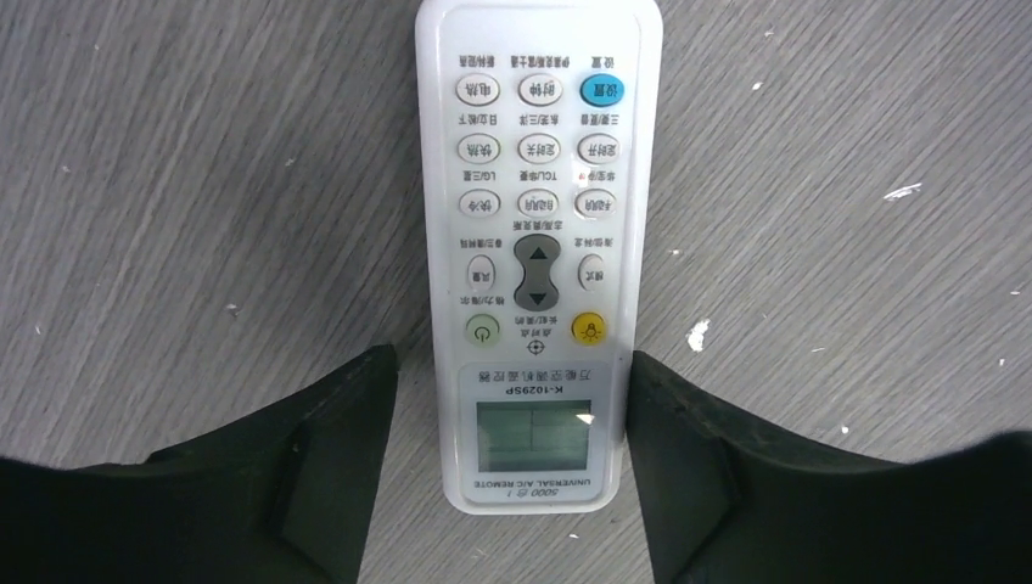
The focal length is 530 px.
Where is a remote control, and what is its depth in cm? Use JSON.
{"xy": [539, 67], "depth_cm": 10.4}
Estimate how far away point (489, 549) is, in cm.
18.1
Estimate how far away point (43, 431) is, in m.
0.156
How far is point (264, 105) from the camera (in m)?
0.125
